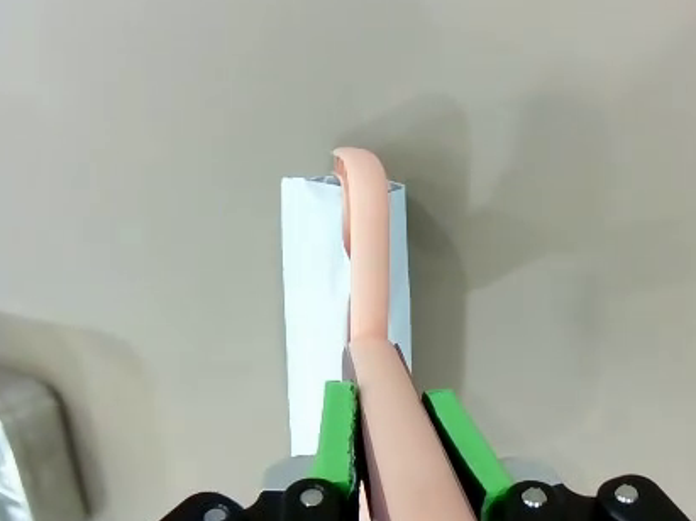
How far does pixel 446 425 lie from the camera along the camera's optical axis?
13.6 centimetres

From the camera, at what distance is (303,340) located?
9.08 inches

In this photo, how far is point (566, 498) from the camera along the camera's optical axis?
109 millimetres

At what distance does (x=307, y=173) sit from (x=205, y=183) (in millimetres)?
52

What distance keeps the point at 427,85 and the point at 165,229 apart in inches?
5.60

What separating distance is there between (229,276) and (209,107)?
0.251 ft

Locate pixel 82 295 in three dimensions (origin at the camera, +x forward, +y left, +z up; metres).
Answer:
(0.320, 0.148, -0.019)

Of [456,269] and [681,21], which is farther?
[456,269]

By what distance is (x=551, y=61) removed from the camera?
205 mm

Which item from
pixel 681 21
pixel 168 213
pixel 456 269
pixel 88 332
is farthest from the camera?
pixel 88 332

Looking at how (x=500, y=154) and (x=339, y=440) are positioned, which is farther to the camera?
(x=500, y=154)

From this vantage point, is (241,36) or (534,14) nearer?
(534,14)

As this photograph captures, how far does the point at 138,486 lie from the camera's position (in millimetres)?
335

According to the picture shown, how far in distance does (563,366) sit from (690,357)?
5.0 cm

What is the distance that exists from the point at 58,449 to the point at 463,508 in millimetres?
320

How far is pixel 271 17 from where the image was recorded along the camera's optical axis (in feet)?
0.799

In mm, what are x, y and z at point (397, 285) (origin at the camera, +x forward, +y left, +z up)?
(203, -16, -8)

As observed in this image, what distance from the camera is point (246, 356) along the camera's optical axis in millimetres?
282

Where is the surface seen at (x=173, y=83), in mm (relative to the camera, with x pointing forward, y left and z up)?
(269, 82, 81)

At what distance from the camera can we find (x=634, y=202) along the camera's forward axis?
0.203 metres

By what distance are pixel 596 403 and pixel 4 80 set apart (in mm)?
358

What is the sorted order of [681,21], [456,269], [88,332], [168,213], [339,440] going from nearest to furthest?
[339,440] < [681,21] < [456,269] < [168,213] < [88,332]

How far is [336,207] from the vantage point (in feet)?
0.694
